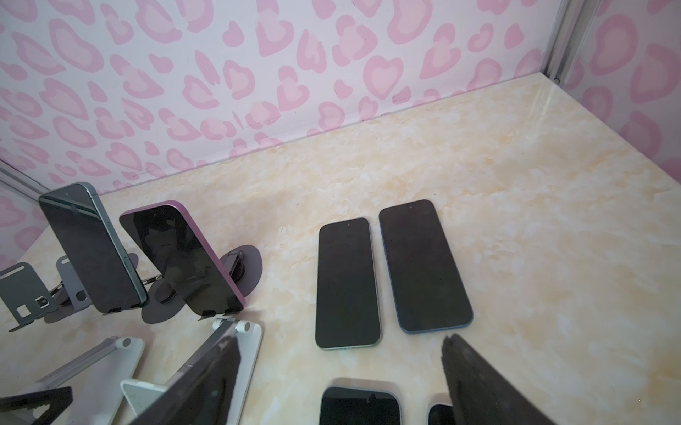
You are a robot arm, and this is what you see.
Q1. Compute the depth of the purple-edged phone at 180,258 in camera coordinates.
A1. 0.251 m

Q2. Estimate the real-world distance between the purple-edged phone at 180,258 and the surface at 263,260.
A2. 0.109 m

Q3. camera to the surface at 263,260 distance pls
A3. 0.340 m

